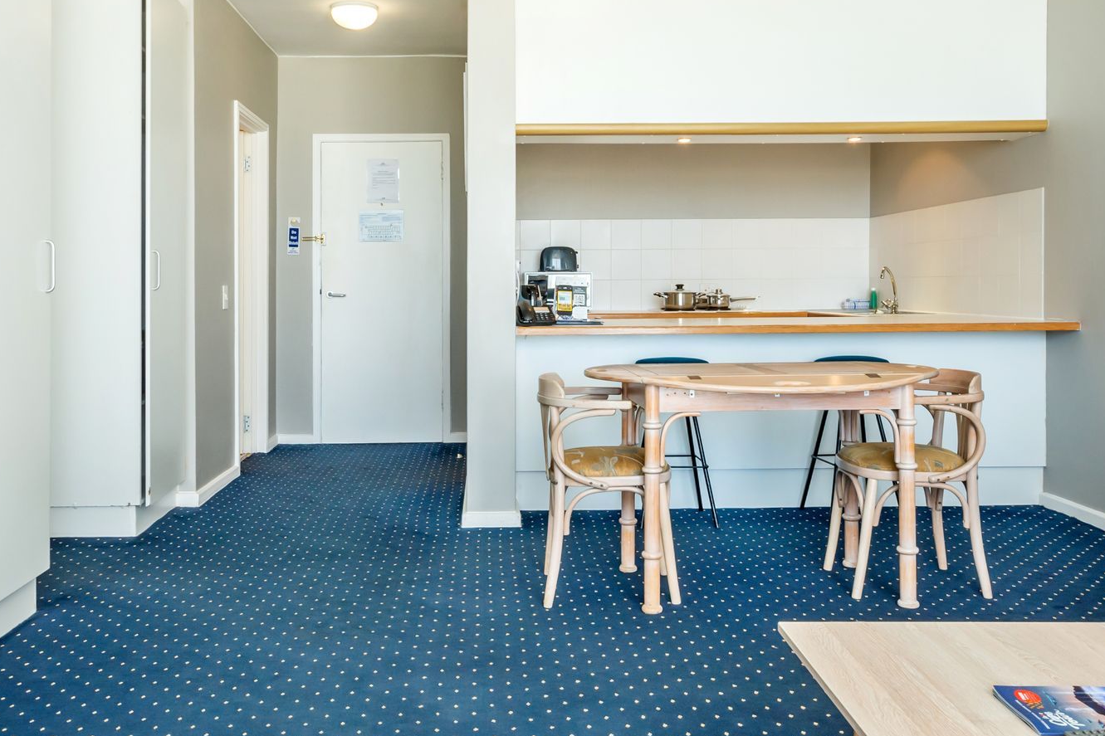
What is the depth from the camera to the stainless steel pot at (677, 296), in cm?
571.1
